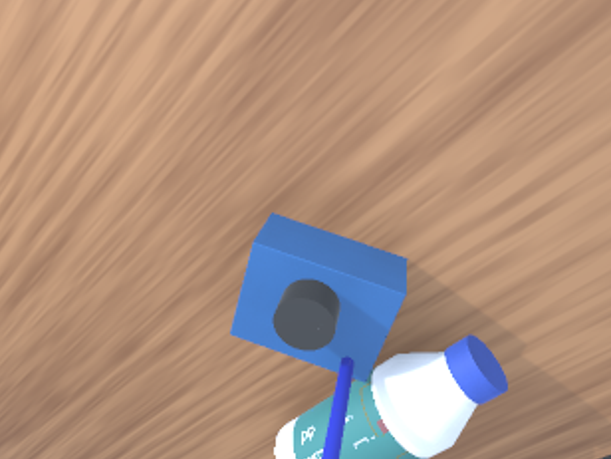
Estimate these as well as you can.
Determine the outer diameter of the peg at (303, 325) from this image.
2.8 centimetres
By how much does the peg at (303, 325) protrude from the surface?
1.6 centimetres
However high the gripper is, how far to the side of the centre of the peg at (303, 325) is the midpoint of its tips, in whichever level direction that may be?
2.2 centimetres
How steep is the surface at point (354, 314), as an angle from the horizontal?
0 degrees
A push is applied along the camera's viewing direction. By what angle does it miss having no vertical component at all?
62 degrees
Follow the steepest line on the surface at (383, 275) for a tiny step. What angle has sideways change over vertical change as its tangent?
1 degree
